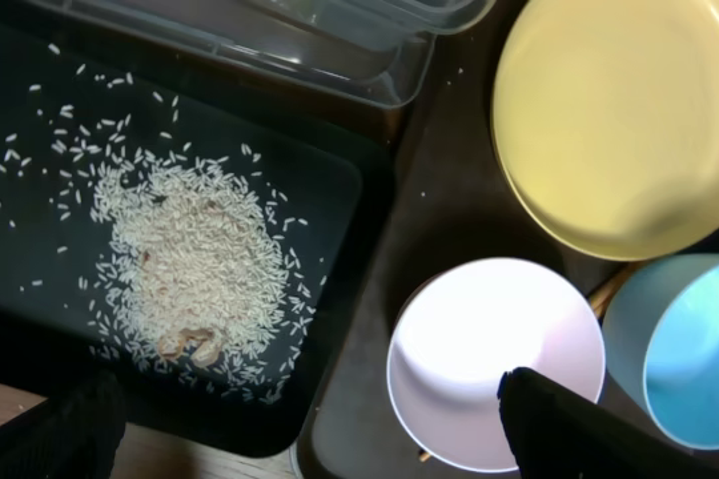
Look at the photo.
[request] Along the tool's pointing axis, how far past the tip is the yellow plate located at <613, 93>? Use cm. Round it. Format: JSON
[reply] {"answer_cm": 21}
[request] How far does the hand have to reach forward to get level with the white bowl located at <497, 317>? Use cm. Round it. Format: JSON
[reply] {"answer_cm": 16}
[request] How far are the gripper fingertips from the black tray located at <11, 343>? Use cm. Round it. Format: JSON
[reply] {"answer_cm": 24}
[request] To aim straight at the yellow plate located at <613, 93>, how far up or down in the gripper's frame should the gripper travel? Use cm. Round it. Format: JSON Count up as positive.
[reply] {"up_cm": 4}
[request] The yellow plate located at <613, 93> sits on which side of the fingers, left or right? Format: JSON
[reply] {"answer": "right"}
